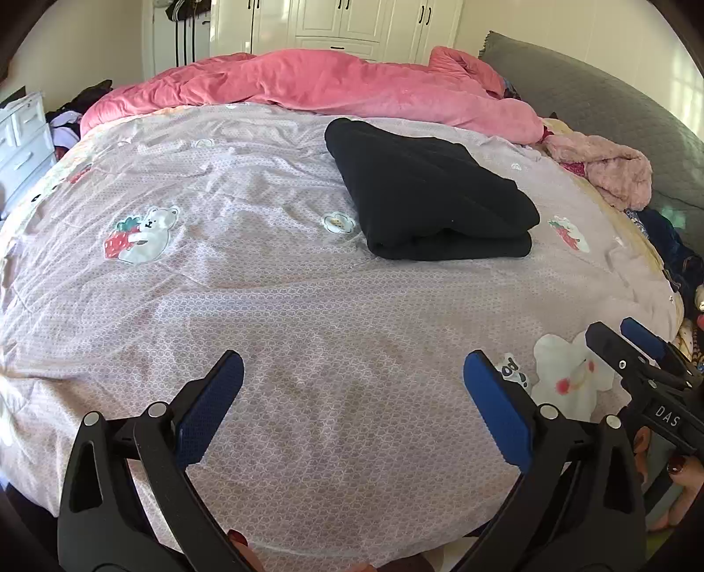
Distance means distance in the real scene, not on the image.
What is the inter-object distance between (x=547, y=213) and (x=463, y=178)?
9.56 inches

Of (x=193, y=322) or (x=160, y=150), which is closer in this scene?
(x=193, y=322)

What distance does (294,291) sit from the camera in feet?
0.660

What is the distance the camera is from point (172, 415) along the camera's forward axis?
6.1 cm

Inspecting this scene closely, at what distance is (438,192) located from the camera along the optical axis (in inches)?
9.02

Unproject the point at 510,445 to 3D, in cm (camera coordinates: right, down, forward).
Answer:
(4.9, 5.1, 6.2)

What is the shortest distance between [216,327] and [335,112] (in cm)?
48.1

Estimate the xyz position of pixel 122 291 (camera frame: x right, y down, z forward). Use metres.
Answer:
(-0.195, 0.010, 0.168)

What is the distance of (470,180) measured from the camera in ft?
0.811

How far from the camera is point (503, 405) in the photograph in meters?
0.072

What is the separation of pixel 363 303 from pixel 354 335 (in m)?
0.029

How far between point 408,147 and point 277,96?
1.241ft

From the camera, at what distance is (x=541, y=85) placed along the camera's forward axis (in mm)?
1009

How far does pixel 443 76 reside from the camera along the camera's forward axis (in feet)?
2.853

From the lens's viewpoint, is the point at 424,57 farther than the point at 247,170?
Yes

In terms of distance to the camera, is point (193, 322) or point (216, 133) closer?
point (193, 322)

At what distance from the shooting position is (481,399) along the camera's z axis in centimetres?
8.9

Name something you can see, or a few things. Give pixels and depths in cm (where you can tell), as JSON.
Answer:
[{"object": "pale pink bedspread", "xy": [273, 308], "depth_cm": 18.8}, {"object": "rumpled pink duvet", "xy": [334, 88], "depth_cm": 45.3}, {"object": "black garment", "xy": [429, 193], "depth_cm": 22.7}, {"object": "grey headboard", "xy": [594, 97]}, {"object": "fuzzy pink garment", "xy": [607, 169]}]
